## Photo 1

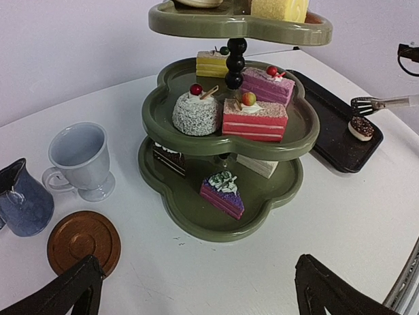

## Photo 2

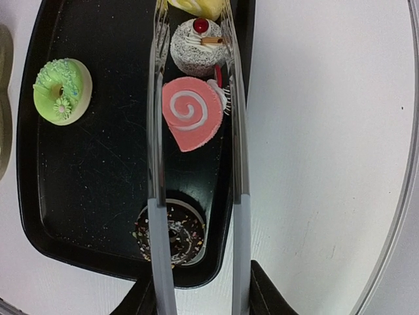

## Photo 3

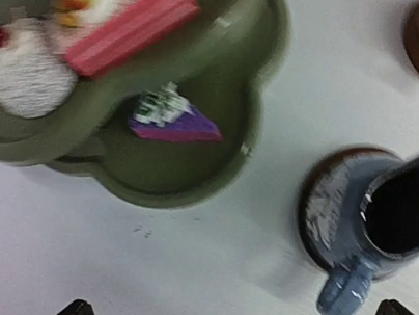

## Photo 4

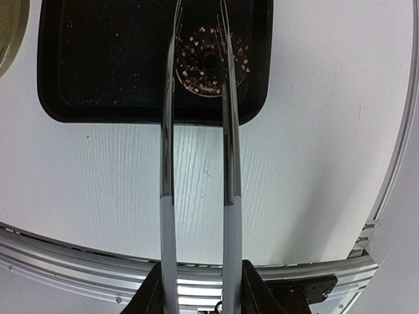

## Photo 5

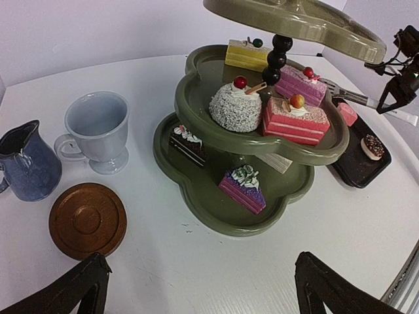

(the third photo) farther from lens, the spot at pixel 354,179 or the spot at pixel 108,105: The spot at pixel 354,179
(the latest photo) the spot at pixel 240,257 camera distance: 27.1 cm
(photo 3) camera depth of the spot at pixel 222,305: 27.1 cm
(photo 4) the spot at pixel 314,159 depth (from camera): 25.4 cm
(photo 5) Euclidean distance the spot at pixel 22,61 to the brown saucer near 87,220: 44.2 cm
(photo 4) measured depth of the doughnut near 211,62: 18.5 cm
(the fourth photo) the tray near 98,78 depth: 21.3 cm
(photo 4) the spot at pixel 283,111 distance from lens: 23.4 cm
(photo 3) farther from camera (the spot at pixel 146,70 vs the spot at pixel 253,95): The spot at pixel 253,95
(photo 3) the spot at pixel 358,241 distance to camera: 18.2 cm
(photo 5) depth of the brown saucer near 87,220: 25.7 cm
